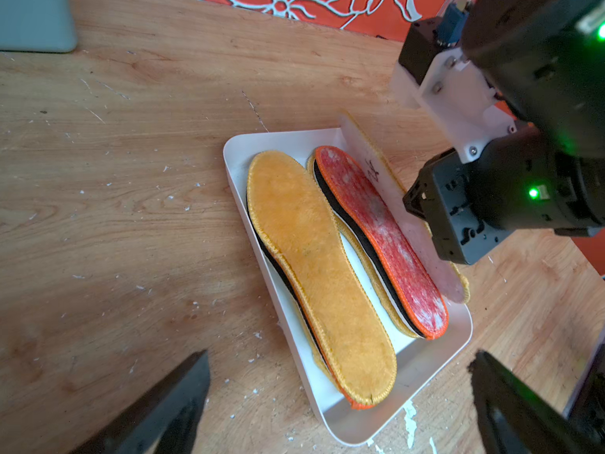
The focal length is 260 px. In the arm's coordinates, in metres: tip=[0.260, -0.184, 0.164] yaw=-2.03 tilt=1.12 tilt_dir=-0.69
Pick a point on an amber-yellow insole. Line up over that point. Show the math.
Amber-yellow insole: at (314, 264)
Where the gripper would land: (258, 388)
Offset right in the image ≈ 0.028 m
Offset up in the image ≈ 0.086 m
Image right, in the arm's axes = (cos(yaw), sin(yaw)) = (cos(-2.03), sin(-2.03)) = (-0.443, -0.896)
Image up, in the arm's axes = (-sin(yaw), cos(yaw)) = (0.896, -0.443)
Move = offset right × image right + offset up × image up = 0.028 × (-0.443, -0.896) + 0.086 × (0.896, -0.443) = (0.065, -0.063) m
Goal = tip + move = (0.260, -0.184) + (0.065, -0.063) = (0.325, -0.247) m
Distance to move = √(0.065² + (-0.063)²) = 0.091 m
Lined up before moving (within 0.02 m)? 0.091 ≥ 0.02, so no
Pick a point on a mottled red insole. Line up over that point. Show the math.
Mottled red insole: at (380, 236)
Where the gripper would land: (258, 388)
Offset right in the image ≈ 0.106 m
Offset up in the image ≈ 0.135 m
Image right, in the arm's axes = (cos(yaw), sin(yaw)) = (cos(-2.03), sin(-2.03)) = (-0.443, -0.896)
Image up, in the arm's axes = (-sin(yaw), cos(yaw)) = (0.896, -0.443)
Move = offset right × image right + offset up × image up = 0.106 × (-0.443, -0.896) + 0.135 × (0.896, -0.443) = (0.074, -0.155) m
Goal = tip + move = (0.260, -0.184) + (0.074, -0.155) = (0.334, -0.339) m
Distance to move = √(0.074² + (-0.155)²) = 0.172 m
Lined up before moving (within 0.02 m)? 0.172 ≥ 0.02, so no
